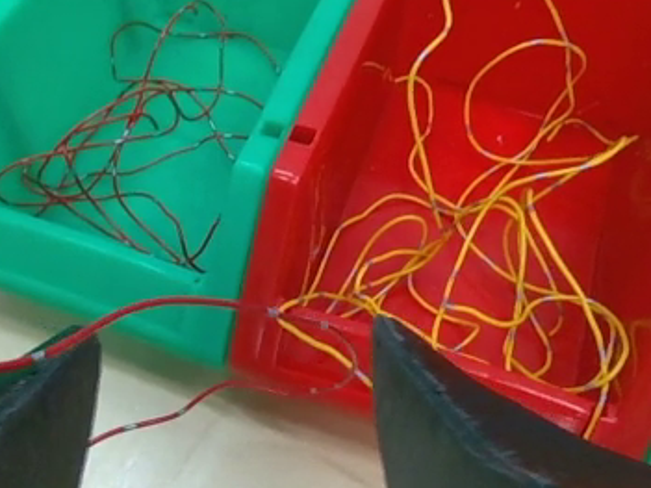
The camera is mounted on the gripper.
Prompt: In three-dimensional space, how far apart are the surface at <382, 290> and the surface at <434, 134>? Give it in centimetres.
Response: 8.4 cm

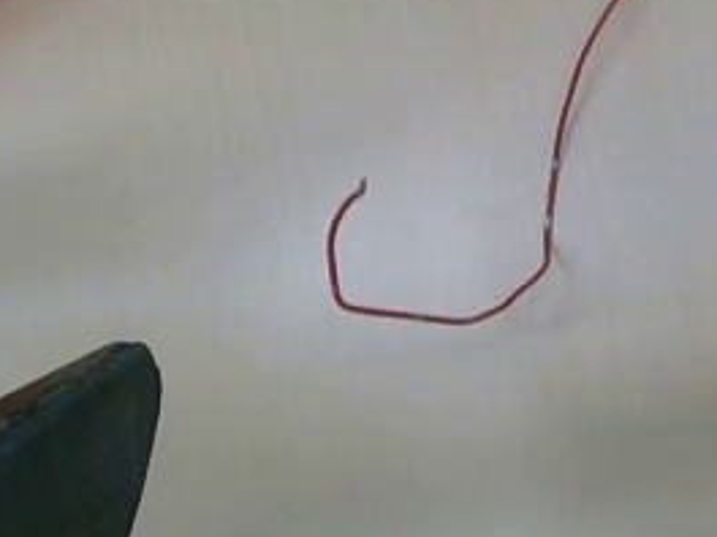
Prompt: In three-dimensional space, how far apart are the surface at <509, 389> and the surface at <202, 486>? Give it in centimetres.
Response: 8.8 cm

